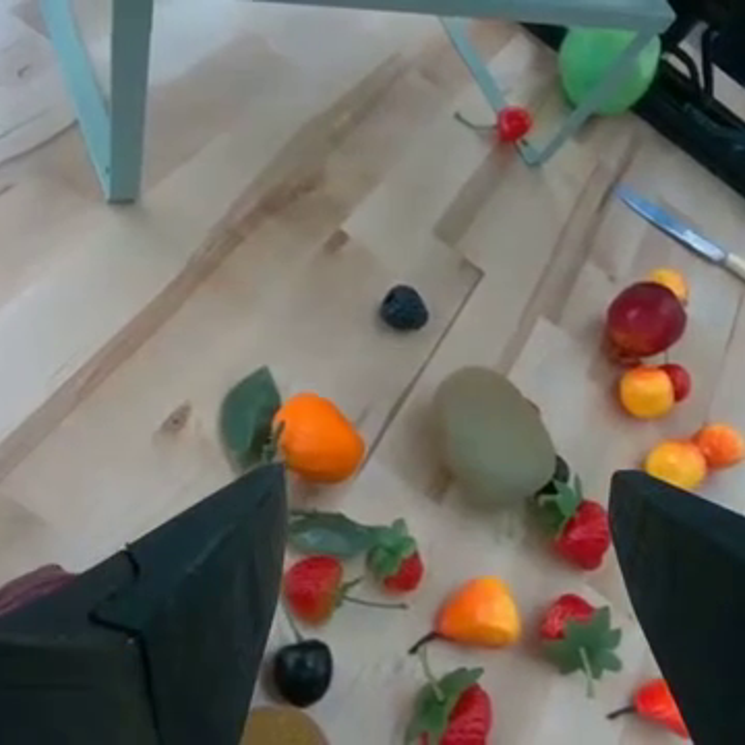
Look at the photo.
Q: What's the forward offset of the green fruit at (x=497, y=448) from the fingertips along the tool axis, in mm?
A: 193 millimetres forward.
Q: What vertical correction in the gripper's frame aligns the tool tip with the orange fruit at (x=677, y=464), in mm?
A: Move 121 millimetres down.
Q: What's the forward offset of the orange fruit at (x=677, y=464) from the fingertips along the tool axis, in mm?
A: 247 millimetres forward.
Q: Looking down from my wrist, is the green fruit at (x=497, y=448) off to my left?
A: no
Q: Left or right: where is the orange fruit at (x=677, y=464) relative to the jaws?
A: Right, I think.
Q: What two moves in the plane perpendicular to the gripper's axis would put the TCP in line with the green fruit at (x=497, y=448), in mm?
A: Shift 40 millimetres right and 85 millimetres down.
